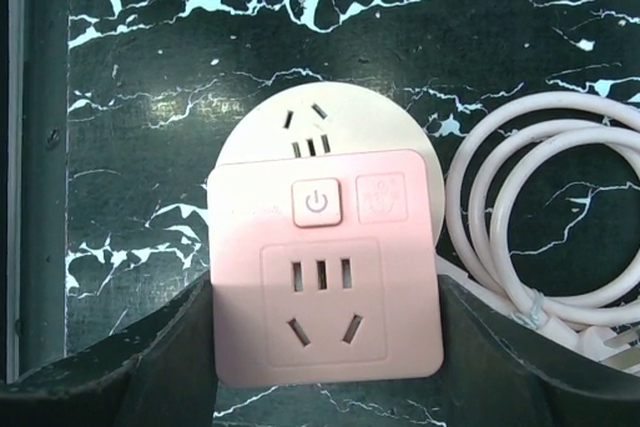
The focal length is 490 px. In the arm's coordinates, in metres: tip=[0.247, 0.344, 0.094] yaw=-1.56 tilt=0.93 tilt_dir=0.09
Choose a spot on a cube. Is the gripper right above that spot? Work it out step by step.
Cube: pixel (326, 227)
Going straight down, the gripper lands at: (329, 283)
Error right in the image ≈ 0.002 m
Error up in the image ≈ 0.016 m
Image right, in the arm's axes = (cos(yaw), sin(yaw)) = (cos(-1.56), sin(-1.56)) = (0.011, -1.000)
Image up, in the arm's axes = (-sin(yaw), cos(yaw)) = (1.000, 0.011)
Move = error right × image right + error up × image up = 0.002 × (0.011, -1.000) + 0.016 × (1.000, 0.011) = (0.016, -0.002) m
Target = tip + move = (0.247, 0.344) + (0.016, -0.002) = (0.263, 0.342) m
Distance to move = √(0.016² + (-0.002)²) = 0.016 m
Lined up (within 0.02 m)? 0.016 < 0.02, so yes
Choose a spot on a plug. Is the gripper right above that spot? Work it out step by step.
Plug: pixel (611, 347)
Going straight down, the gripper lands at: (329, 283)
Error right in the image ≈ 0.107 m
Error up in the image ≈ -0.030 m
Image right, in the arm's axes = (cos(yaw), sin(yaw)) = (cos(-1.56), sin(-1.56)) = (0.011, -1.000)
Image up, in the arm's axes = (-sin(yaw), cos(yaw)) = (1.000, 0.011)
Move = error right × image right + error up × image up = 0.107 × (0.011, -1.000) + (-0.030) × (1.000, 0.011) = (-0.029, -0.107) m
Target = tip + move = (0.247, 0.344) + (-0.029, -0.107) = (0.218, 0.237) m
Distance to move = √((-0.029)² + (-0.107)²) = 0.111 m
Lined up (within 0.02 m)? 0.111 ≥ 0.02, so no
